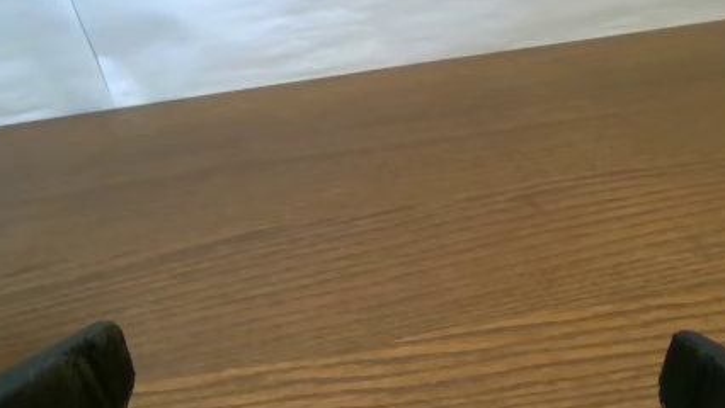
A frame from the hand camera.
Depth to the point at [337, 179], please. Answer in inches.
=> 17.8 in
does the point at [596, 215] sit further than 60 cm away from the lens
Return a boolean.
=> false
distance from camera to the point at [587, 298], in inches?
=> 12.5 in
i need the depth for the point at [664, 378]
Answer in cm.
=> 9.4 cm
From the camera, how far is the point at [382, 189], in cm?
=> 43.3 cm
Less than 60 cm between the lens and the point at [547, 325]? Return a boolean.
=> true
